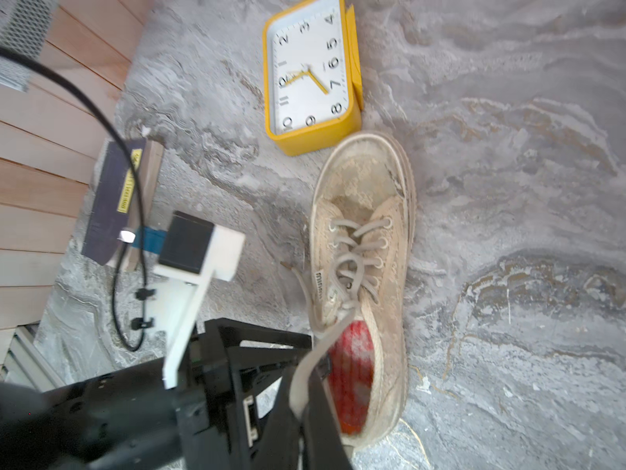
I'd like to know which is nearer the camera: the point at x=10, y=366 or the point at x=73, y=35.

Looking at the point at x=10, y=366 and the point at x=73, y=35, what sits nearer the lens is the point at x=73, y=35.

Give the range difference of the point at x=60, y=372 relative to the point at x=340, y=85. I need it in cm.

In this image, the point at x=60, y=372 is behind the point at x=340, y=85 by roughly 13.6 cm.

What's the depth of the point at x=521, y=122 in this frame (cm)?

From where the picture was taken, the point at x=521, y=122 is about 24.0 cm away.

